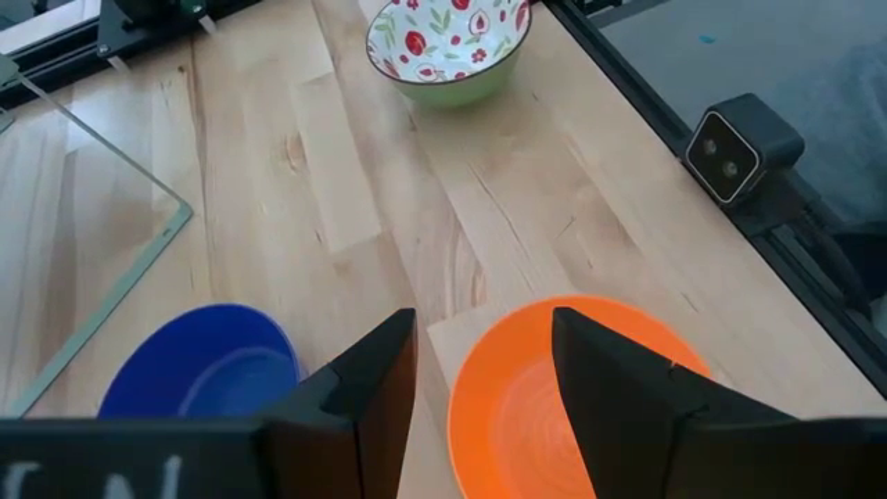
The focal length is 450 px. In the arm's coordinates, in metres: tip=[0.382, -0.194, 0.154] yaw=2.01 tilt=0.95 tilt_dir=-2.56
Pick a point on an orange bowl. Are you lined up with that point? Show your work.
Orange bowl: pixel (516, 456)
Where the gripper would land if lowered vertically: (524, 444)
Offset right in the image: about -0.005 m
Offset up in the image: about -0.005 m
Image right, in the arm's axes = (cos(yaw), sin(yaw)) = (cos(2.01), sin(2.01)) = (-0.425, 0.905)
Image up, in the arm's axes = (-sin(yaw), cos(yaw)) = (-0.905, -0.425)
Move = offset right * image right + offset up * image up = -0.005 * (-0.425, 0.905) + (-0.005) * (-0.905, -0.425) = (0.007, -0.002) m
Goal = tip + move = (0.382, -0.194) + (0.007, -0.002) = (0.389, -0.196) m
Distance to move = sqrt(0.007^2 + (-0.002)^2) = 0.007 m
Lined up (within 0.02 m)? 0.007 < 0.02, so yes
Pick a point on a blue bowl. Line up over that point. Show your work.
Blue bowl: pixel (214, 366)
Where the gripper would land if lowered vertically: (524, 444)
Offset right in the image: about -0.191 m
Offset up in the image: about 0.053 m
Image right, in the arm's axes = (cos(yaw), sin(yaw)) = (cos(2.01), sin(2.01)) = (-0.425, 0.905)
Image up, in the arm's axes = (-sin(yaw), cos(yaw)) = (-0.905, -0.425)
Move = offset right * image right + offset up * image up = -0.191 * (-0.425, 0.905) + 0.053 * (-0.905, -0.425) = (0.033, -0.195) m
Goal = tip + move = (0.382, -0.194) + (0.033, -0.195) = (0.415, -0.389) m
Distance to move = sqrt(0.033^2 + (-0.195)^2) = 0.198 m
Lined up already (within 0.02 m)? 0.198 >= 0.02, so no
